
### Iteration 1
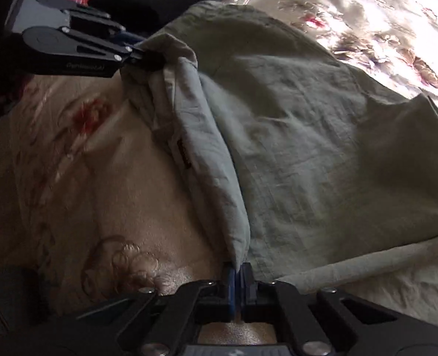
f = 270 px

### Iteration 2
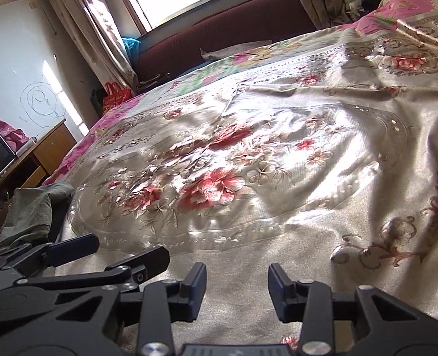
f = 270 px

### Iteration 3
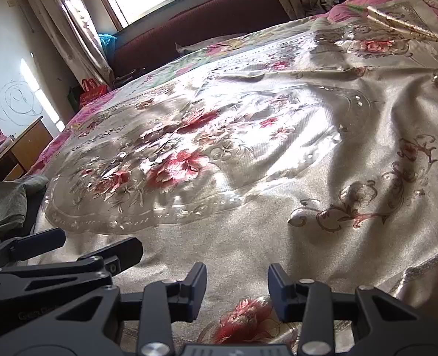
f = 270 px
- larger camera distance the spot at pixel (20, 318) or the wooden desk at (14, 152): wooden desk at (14, 152)
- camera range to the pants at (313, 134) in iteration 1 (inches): 6.9
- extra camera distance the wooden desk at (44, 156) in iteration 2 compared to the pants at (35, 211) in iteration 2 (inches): 35.8
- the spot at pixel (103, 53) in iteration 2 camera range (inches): 85.7
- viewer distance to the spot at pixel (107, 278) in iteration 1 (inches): 6.3
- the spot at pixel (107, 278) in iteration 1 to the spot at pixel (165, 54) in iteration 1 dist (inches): 7.4
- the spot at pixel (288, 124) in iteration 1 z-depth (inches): 7.0
